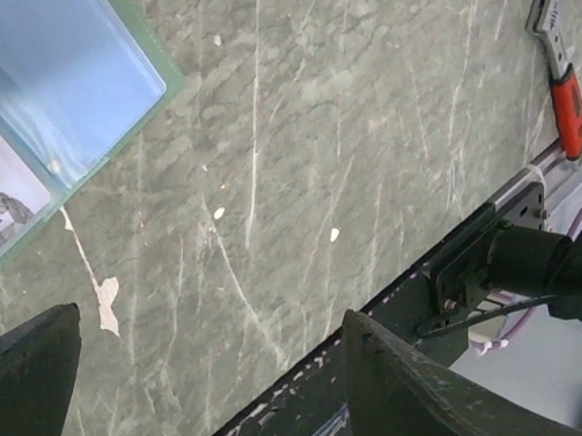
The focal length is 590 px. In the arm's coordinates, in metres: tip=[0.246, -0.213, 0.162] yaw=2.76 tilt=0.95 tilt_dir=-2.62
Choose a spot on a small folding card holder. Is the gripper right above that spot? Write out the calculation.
Small folding card holder: pixel (53, 58)
Going straight down, the gripper lands at: (10, 242)
Error right in the image ≈ 0.021 m
Error up in the image ≈ 0.079 m
Image right, in the arm's axes = (cos(yaw), sin(yaw)) = (cos(2.76), sin(2.76)) = (-0.928, 0.372)
Image up, in the arm's axes = (-sin(yaw), cos(yaw)) = (-0.372, -0.928)
Move = error right × image right + error up × image up = 0.021 × (-0.928, 0.372) + 0.079 × (-0.372, -0.928) = (-0.049, -0.066) m
Goal = tip + move = (0.246, -0.213) + (-0.049, -0.066) = (0.197, -0.279) m
Distance to move = √((-0.049)² + (-0.066)²) = 0.082 m
Lined up (within 0.02 m)? 0.082 ≥ 0.02, so no
